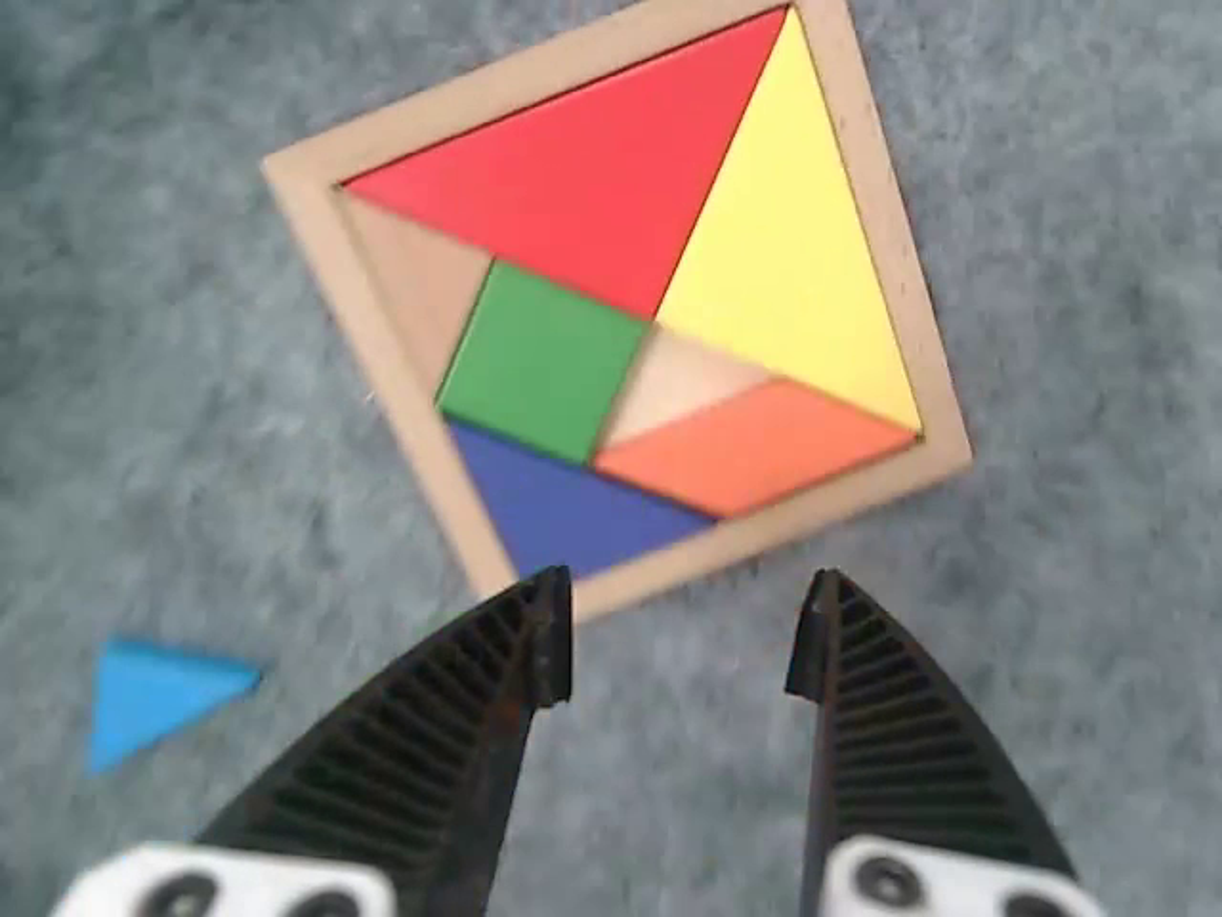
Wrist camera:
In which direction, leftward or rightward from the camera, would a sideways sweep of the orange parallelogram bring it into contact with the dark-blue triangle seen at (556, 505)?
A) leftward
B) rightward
A
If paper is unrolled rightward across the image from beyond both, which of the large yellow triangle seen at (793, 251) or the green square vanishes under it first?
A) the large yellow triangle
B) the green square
B
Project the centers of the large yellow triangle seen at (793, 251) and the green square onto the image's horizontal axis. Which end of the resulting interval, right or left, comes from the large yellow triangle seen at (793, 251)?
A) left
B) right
B
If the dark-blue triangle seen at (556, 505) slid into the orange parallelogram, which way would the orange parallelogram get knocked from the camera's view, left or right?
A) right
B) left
A
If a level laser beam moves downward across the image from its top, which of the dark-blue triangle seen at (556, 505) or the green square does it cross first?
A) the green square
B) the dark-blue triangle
A
